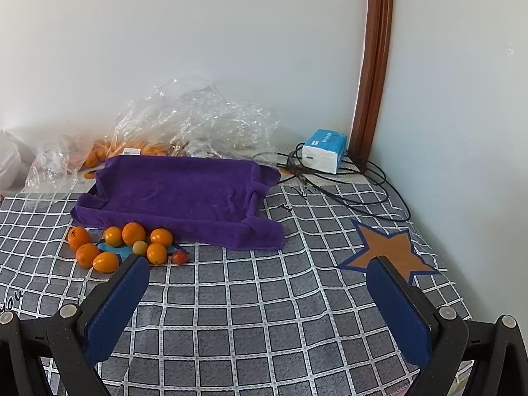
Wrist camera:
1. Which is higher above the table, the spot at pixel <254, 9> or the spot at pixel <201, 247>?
the spot at pixel <254, 9>
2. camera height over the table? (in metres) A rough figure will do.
roughly 0.31 meters
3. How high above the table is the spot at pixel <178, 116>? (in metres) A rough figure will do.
roughly 0.09 meters
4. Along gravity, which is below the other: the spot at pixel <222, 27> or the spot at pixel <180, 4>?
the spot at pixel <222, 27>
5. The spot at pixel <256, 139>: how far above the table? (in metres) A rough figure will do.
roughly 0.03 meters
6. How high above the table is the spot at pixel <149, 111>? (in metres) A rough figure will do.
roughly 0.10 meters
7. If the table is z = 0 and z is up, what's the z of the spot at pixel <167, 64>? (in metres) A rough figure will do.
roughly 0.22 meters
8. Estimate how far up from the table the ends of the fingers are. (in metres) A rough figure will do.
roughly 0.20 meters
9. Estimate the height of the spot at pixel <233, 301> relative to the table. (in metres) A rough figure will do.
roughly 0.00 meters
